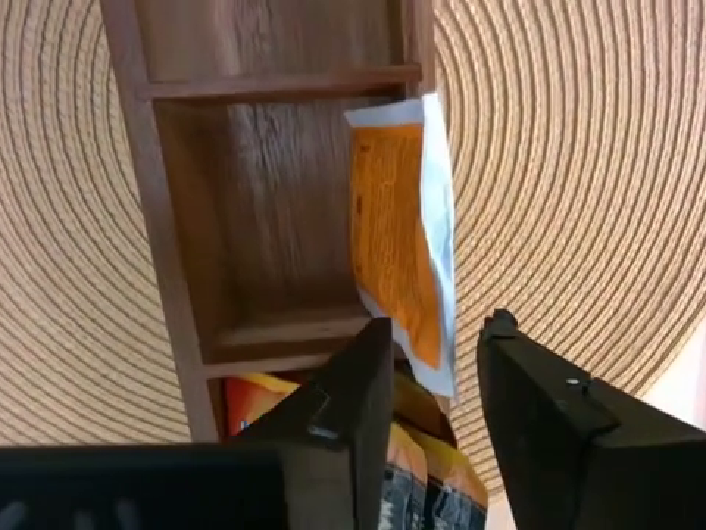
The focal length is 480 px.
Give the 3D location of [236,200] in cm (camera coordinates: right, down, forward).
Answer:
(-4.2, -2.3, 18.0)

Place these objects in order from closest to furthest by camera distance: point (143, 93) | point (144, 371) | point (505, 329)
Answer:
point (505, 329) → point (143, 93) → point (144, 371)

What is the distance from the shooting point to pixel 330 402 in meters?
0.068

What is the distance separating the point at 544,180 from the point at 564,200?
0.012 metres

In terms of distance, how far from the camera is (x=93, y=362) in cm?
20.7

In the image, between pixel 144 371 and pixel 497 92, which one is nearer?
pixel 497 92

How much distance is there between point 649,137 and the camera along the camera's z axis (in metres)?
0.178

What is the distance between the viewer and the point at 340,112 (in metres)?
0.171

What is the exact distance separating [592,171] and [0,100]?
0.715 ft

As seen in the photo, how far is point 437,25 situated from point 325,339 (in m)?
0.117

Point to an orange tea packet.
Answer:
(400, 237)

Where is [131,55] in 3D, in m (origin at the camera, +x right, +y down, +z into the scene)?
(-0.055, -0.052, 0.125)

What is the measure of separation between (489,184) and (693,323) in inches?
4.58

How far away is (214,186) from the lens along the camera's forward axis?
0.172 meters

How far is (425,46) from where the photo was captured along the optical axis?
124 mm

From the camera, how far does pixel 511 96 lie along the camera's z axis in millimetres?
174

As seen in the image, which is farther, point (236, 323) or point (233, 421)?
point (236, 323)

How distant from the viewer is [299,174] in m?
0.177
